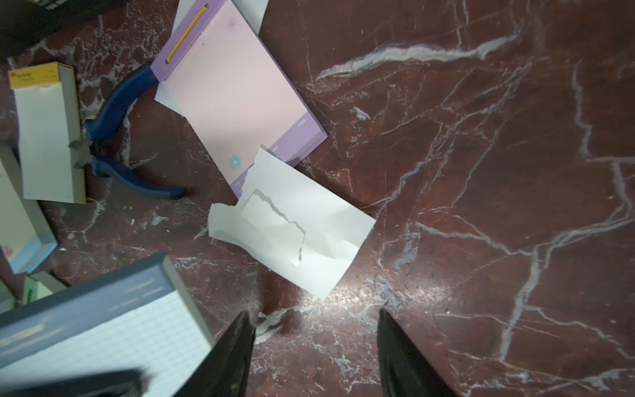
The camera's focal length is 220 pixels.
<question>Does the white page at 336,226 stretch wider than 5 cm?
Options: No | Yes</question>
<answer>Yes</answer>
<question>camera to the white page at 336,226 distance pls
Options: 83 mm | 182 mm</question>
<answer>182 mm</answer>
